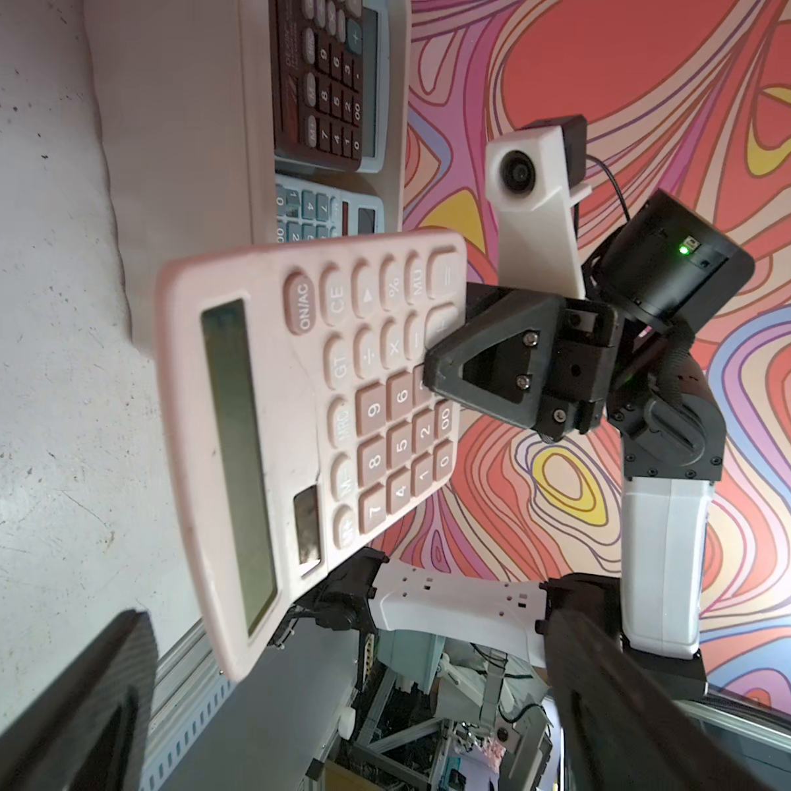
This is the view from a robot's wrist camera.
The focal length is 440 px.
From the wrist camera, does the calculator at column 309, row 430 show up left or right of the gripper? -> left
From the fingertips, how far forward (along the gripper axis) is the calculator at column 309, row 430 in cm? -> about 7.4 cm
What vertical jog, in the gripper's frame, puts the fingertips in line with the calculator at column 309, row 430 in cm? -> up: 0.4 cm
